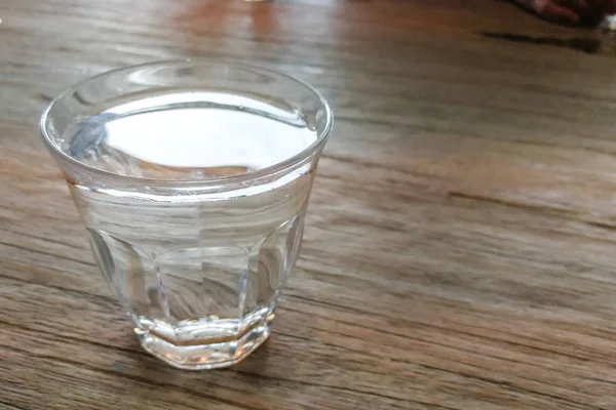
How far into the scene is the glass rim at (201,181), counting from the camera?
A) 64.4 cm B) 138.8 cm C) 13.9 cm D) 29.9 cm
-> D
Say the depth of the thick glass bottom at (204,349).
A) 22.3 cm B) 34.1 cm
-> B
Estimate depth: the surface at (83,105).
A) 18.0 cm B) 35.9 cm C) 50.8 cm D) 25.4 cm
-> B
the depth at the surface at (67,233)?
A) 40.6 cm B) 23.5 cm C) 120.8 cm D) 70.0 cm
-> A
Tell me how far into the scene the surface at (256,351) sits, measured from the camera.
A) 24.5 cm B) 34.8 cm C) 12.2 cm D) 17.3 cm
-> B
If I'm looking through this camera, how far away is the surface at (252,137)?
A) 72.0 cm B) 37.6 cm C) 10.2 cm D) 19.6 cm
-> B
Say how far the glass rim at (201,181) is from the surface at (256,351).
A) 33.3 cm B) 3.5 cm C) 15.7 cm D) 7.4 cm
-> D
